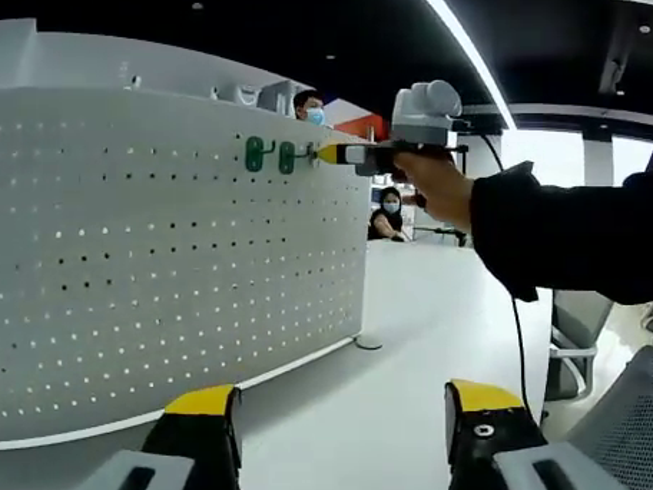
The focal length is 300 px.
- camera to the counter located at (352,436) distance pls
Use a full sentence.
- In camera coordinates, the counter located at (352,436) has a depth of 298 mm.
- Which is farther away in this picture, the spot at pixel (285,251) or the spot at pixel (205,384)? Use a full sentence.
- Checking the spot at pixel (285,251) against the spot at pixel (205,384), the farther from the camera turns out to be the spot at pixel (285,251).
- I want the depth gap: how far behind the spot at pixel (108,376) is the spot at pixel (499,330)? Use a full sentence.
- The depth of the spot at pixel (499,330) exceeds that of the spot at pixel (108,376) by 333 mm.
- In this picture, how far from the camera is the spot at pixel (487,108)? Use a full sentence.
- The z-distance from the camera to the spot at pixel (487,108) is 4281 mm.
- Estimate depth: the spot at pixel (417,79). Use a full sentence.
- The distance between the lens and the spot at pixel (417,79) is 3729 mm.
